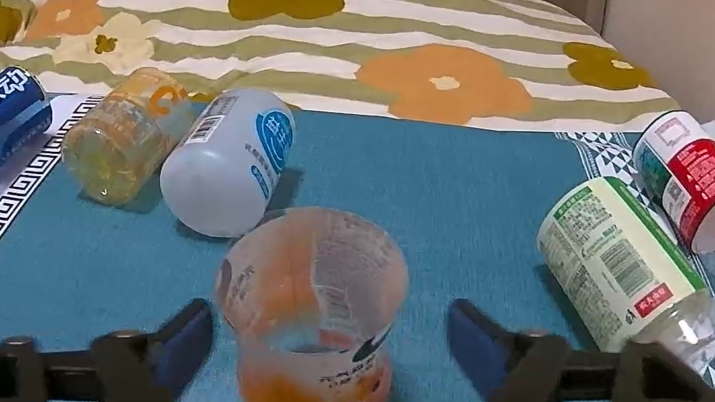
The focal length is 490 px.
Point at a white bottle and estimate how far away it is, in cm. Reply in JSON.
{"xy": [230, 172], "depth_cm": 24.2}
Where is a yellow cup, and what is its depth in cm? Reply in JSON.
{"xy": [125, 152], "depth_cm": 26.6}
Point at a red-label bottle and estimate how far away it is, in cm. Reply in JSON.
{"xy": [700, 182], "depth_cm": 24.6}
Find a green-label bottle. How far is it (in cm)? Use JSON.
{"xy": [630, 265], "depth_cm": 18.7}
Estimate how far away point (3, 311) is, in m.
0.225
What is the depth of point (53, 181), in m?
0.309
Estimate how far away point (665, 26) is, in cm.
93.3
